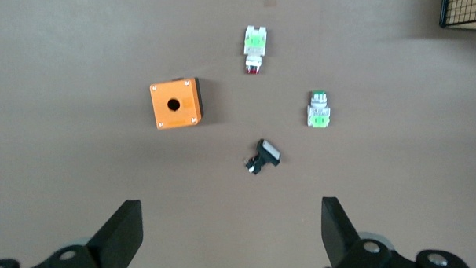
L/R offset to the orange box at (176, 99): Left by 11.9 cm.
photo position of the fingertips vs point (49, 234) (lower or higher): Higher.
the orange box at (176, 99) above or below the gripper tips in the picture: Above.
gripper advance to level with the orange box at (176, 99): 35.0 cm.
